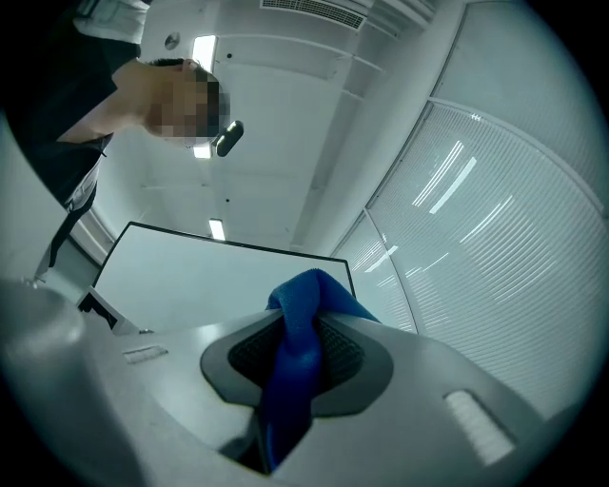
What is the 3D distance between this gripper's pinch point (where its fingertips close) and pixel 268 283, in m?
0.470

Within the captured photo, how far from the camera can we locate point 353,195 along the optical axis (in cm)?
142.9

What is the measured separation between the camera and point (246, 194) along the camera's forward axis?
207.4 centimetres

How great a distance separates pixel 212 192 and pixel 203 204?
318mm

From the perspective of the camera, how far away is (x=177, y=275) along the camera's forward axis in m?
0.413

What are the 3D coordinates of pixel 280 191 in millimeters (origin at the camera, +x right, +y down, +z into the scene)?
(-356, -719, 2097)

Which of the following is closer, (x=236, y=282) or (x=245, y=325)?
(x=245, y=325)

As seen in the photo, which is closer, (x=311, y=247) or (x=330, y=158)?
(x=330, y=158)

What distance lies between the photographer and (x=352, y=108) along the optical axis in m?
1.285

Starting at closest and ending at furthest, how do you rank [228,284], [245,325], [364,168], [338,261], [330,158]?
[245,325]
[228,284]
[338,261]
[364,168]
[330,158]

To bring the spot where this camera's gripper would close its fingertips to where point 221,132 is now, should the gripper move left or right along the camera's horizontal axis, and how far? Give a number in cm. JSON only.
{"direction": "left", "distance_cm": 18.3}

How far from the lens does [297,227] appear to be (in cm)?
268.0

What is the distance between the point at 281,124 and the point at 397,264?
1.841 m

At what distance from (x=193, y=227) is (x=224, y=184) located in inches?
43.24

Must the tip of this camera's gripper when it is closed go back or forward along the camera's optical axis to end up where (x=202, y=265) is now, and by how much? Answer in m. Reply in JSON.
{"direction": "forward", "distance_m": 0.366}

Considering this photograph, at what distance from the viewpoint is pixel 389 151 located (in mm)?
952

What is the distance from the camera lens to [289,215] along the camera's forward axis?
8.044ft

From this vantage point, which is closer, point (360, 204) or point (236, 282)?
point (236, 282)

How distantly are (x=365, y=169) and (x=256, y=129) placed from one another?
1.329m

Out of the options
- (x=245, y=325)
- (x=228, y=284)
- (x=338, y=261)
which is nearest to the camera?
(x=245, y=325)

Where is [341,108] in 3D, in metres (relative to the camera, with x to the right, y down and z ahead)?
(0.433, -1.508, 1.290)

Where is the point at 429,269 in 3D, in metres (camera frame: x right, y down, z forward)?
(0.709, 0.173, 0.645)

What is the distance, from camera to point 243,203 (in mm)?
2179

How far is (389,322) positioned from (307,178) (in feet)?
6.325

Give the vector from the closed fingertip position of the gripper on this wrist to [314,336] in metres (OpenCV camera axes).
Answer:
(0.014, 0.013, -0.021)

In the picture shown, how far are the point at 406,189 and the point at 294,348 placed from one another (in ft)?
3.644

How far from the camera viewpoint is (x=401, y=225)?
87.2 centimetres
